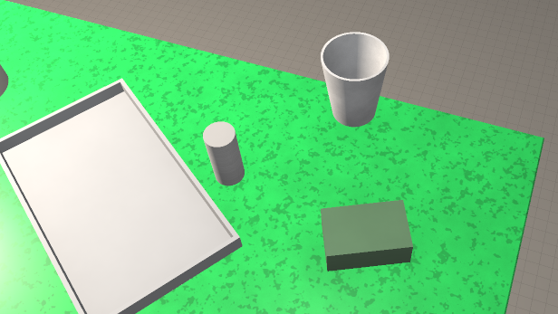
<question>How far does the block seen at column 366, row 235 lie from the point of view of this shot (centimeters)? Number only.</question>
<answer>66.3</answer>
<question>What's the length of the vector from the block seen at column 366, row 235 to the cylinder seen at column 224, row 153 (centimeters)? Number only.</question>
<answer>18.7</answer>
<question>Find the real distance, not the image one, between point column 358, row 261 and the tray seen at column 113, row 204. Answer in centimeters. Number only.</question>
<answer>30.6</answer>
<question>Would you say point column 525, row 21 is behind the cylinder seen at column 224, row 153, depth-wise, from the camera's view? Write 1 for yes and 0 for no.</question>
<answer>1</answer>
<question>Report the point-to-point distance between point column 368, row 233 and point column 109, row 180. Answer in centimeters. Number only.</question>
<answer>33.4</answer>
